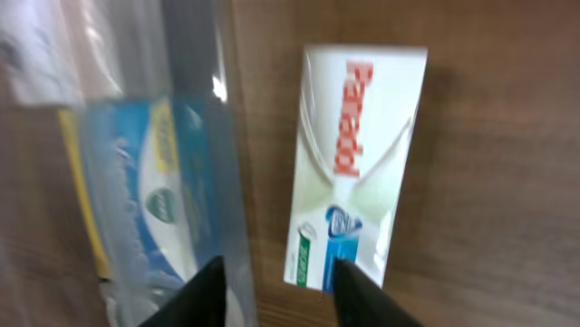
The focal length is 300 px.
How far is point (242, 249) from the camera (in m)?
0.191
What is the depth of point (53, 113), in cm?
21.3
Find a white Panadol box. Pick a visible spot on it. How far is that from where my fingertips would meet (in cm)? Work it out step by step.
Where the fingertips would meet: at (286, 270), depth ≈ 9.5 cm
White Panadol box: at (361, 81), depth ≈ 12.2 cm
Forward = object depth - fingertip depth = 12.2 - 9.5 = 2.7 cm
Right of the fingertips ≈ 3.1 cm
Down from the fingertips ≈ -6.8 cm
Straight-line distance = √(forward² + right² + down²) = √(2.7² + 3.1² + (-6.8)²) = 7.9 cm
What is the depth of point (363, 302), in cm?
6.4
